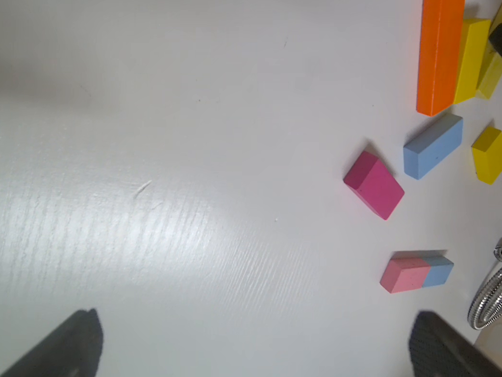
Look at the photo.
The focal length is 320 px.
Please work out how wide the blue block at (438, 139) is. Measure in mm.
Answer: 31 millimeters
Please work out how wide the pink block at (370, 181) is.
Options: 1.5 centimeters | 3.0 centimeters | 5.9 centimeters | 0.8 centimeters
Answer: 3.0 centimeters
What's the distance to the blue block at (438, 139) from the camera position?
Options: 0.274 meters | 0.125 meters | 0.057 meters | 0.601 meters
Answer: 0.274 meters
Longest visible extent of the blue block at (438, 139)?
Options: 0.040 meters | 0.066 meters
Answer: 0.066 meters
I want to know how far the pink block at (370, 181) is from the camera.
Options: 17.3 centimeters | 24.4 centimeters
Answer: 24.4 centimeters
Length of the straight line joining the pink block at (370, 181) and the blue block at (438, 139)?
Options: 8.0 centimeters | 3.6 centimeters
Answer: 8.0 centimeters
